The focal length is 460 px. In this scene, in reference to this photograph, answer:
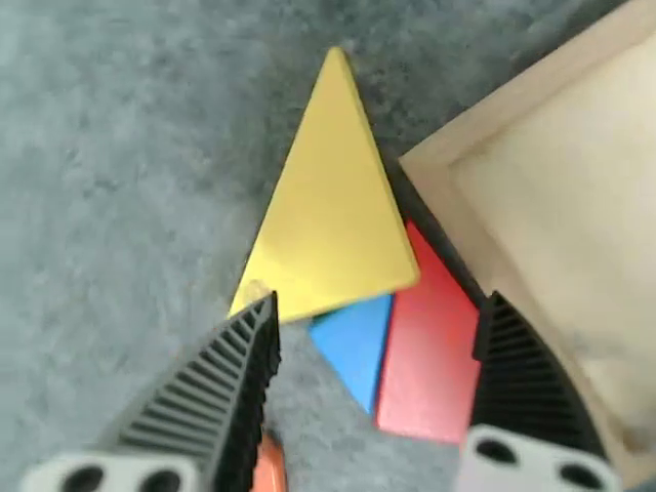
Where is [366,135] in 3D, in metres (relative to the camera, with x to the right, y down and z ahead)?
(0.015, -0.034, 0.151)

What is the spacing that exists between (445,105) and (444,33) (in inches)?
0.85

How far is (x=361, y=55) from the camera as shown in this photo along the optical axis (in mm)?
152

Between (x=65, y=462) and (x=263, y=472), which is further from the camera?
(x=263, y=472)

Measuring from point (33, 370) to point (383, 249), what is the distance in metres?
0.157

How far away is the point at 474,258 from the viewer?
0.493ft

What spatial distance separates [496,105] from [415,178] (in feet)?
0.103

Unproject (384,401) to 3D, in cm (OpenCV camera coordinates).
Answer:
(2.3, 5.6, 16.5)

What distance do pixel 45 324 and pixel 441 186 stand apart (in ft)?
0.540

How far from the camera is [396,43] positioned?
15.0 cm

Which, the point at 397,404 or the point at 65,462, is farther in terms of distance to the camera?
the point at 397,404

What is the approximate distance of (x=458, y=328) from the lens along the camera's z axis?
6.10 inches

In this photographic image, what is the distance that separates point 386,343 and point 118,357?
11.1 cm

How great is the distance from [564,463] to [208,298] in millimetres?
135

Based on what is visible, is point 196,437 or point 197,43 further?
point 197,43

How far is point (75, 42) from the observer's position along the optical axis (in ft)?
0.540

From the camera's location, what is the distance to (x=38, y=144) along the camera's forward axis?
0.174 metres

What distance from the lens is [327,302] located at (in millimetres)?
163

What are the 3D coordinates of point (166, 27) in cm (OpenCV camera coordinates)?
(-5.1, -7.2, 15.7)

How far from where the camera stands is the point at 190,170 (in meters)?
0.167

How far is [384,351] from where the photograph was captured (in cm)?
16.2
